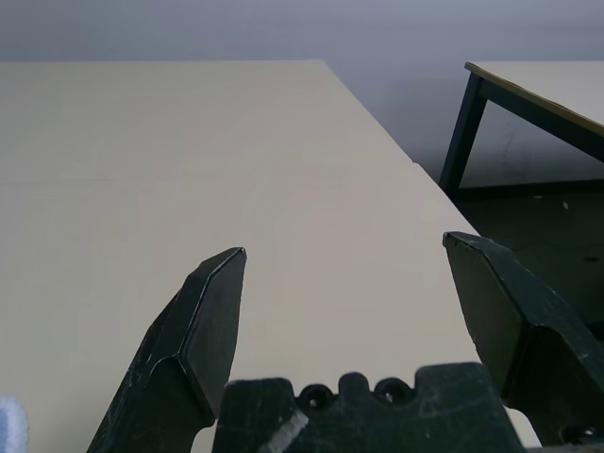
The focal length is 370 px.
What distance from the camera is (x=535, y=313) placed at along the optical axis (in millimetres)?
77

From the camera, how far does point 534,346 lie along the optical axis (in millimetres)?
77

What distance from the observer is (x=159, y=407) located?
2.80 inches

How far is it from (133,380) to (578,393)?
3.24 inches

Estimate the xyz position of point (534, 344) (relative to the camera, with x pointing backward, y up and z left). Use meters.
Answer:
(-0.077, -0.025, -0.050)

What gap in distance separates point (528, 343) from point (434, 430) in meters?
0.035

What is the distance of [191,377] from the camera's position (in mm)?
78

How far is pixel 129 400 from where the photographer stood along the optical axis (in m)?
0.066

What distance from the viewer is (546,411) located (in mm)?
75

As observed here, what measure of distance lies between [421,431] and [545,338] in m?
0.037

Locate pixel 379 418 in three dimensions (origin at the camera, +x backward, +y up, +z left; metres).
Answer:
(-0.059, -0.031, -0.013)

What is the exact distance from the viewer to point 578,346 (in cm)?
6.9

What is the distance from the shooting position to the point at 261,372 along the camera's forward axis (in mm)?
223

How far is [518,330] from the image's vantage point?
78 millimetres

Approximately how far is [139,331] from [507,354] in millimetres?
229

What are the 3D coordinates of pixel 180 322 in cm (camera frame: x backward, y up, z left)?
(-8.3, -2.1, 2.6)
